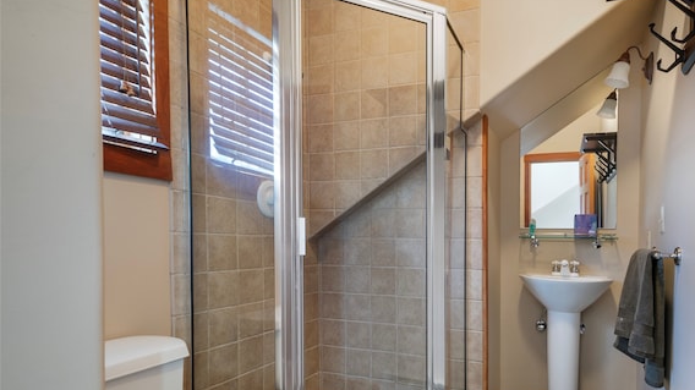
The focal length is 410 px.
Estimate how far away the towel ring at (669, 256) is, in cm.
150.9
